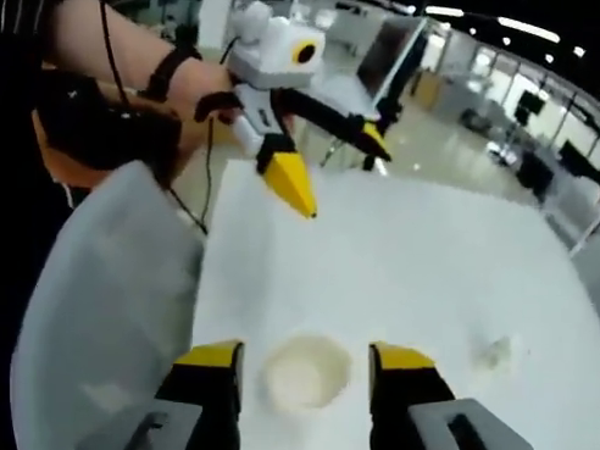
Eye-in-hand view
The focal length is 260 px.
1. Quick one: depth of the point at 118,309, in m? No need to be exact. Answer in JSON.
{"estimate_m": 0.22}
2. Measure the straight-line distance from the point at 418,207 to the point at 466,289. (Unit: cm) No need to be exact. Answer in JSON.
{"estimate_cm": 23}
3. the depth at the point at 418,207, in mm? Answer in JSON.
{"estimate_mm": 563}
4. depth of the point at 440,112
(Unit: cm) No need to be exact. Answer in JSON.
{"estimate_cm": 433}
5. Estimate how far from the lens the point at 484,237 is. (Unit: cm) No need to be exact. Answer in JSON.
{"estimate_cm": 54}
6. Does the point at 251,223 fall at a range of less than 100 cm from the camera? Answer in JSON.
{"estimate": true}
